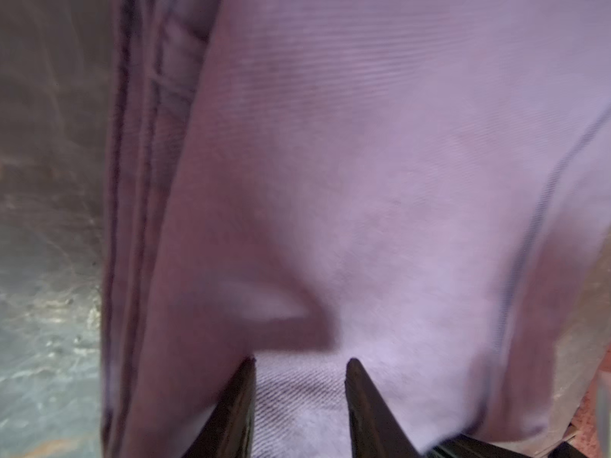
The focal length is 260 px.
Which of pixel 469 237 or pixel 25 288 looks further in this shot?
pixel 469 237

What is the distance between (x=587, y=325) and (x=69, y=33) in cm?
56.2

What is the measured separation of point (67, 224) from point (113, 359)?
48 millimetres

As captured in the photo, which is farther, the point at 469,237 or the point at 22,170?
the point at 469,237

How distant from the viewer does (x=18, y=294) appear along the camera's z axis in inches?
3.10

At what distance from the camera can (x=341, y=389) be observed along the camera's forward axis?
12.2cm

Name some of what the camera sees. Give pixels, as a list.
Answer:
- trousers [373,179]

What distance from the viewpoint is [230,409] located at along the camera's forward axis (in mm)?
70

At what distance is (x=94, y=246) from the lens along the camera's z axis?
0.084 metres

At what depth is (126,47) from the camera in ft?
0.243

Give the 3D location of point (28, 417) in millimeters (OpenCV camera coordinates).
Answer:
(-97, 62, 88)

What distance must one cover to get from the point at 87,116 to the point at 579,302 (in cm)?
46.6

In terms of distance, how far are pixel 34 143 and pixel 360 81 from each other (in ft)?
0.310

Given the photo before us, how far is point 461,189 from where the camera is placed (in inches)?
4.00

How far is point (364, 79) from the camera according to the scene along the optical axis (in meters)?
0.073

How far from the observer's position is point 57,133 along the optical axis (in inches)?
2.88

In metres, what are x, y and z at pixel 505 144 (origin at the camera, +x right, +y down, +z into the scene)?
(0.080, -0.032, 0.105)
